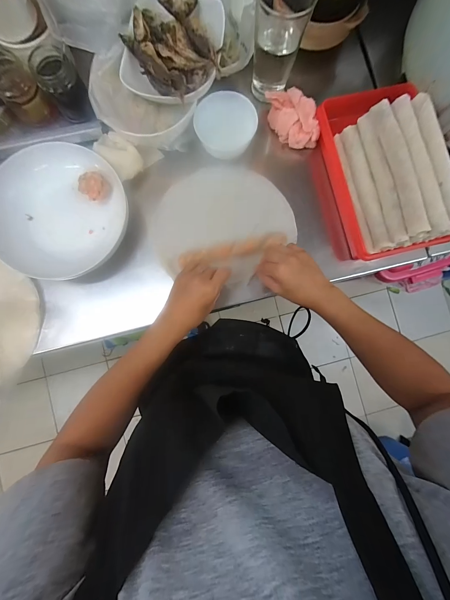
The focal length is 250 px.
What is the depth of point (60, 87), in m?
0.404
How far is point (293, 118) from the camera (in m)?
0.429
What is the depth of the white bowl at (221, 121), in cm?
43.3
